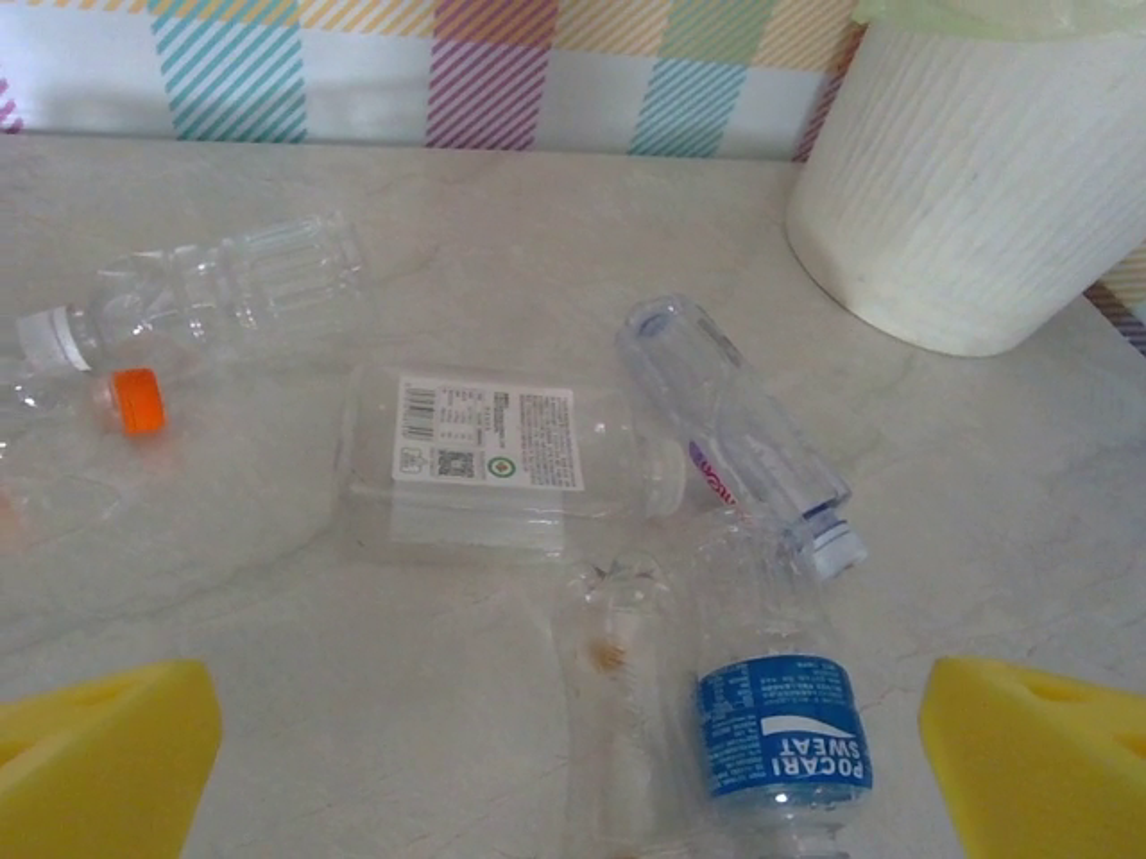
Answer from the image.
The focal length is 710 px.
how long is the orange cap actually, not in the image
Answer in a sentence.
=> Measured along its longest side, the orange cap is about 3.1 cm.
